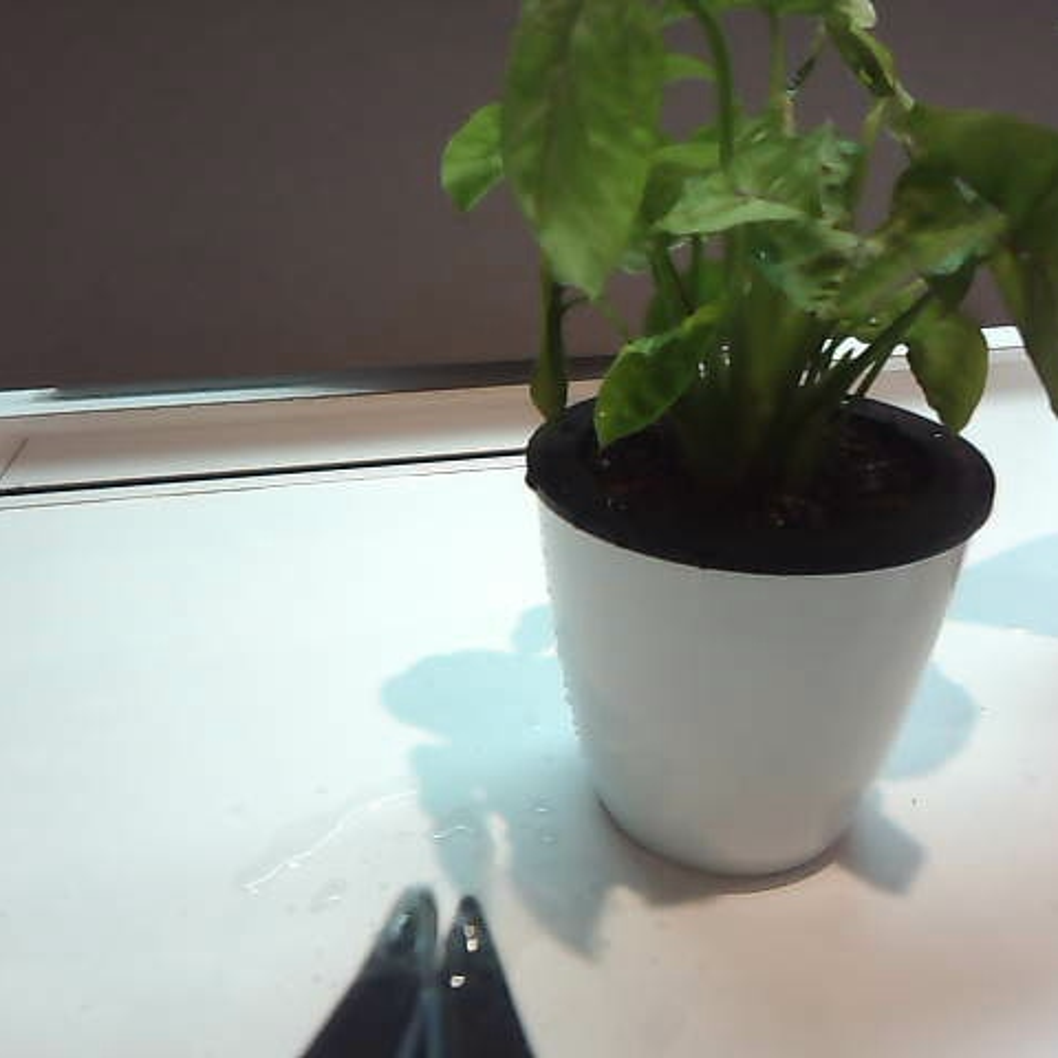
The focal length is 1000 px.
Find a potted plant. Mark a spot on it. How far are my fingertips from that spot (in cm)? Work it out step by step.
Where the fingertips would meet: pixel (443, 932), depth ≈ 9.5 cm
Potted plant: pixel (754, 527), depth ≈ 24.7 cm
Forward = object depth − fingertip depth = 24.7 − 9.5 = 15.2 cm
Right of the fingertips ≈ 6.2 cm
Down from the fingertips ≈ -3.9 cm
Straight-line distance = √(forward² + right² + down²) = √(15.2² + 6.2² + (-3.9)²) = 16.9 cm
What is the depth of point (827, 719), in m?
0.270
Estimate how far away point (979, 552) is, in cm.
50.6
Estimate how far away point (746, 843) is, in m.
0.300
